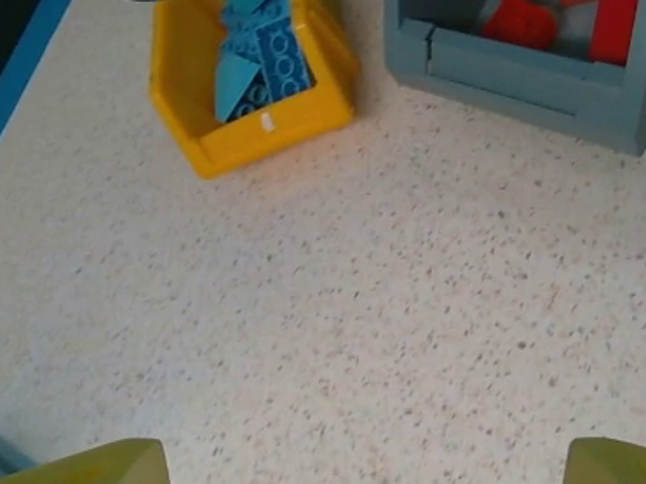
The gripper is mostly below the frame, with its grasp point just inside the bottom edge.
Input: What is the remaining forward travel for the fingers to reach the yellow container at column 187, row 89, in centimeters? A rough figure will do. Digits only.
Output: 39
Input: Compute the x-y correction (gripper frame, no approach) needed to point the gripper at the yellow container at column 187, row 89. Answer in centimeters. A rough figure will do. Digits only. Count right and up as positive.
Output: (-12, -5)
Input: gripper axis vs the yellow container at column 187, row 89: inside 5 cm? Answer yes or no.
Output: No.
